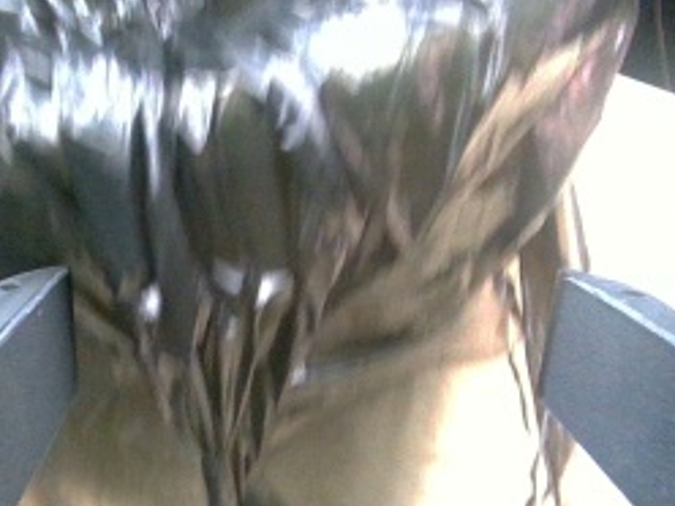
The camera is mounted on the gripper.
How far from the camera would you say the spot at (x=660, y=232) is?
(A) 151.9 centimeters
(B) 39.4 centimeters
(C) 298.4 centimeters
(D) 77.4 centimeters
B
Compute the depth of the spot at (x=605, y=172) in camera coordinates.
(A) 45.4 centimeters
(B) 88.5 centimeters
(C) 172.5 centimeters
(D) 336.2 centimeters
A
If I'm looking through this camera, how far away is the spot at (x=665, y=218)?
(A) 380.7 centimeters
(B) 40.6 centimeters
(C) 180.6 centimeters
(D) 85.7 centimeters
B
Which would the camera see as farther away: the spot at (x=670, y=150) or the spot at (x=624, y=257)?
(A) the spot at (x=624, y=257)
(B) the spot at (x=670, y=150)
B
